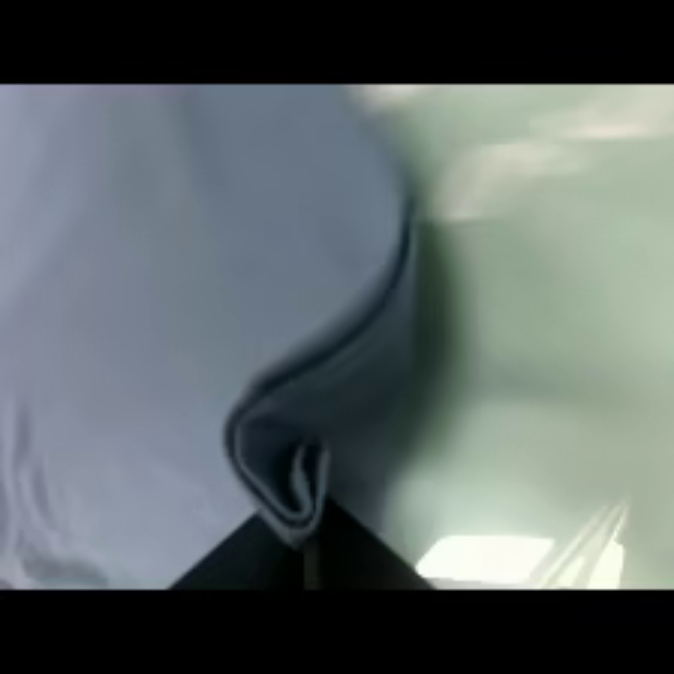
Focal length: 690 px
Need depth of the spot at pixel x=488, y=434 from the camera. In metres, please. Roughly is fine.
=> 0.16m
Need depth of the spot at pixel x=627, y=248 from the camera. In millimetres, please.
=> 118mm
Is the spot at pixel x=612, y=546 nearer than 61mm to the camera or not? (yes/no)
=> no
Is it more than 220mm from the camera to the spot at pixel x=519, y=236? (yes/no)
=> no
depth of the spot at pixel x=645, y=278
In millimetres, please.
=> 118mm
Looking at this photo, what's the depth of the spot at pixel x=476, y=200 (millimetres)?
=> 134mm
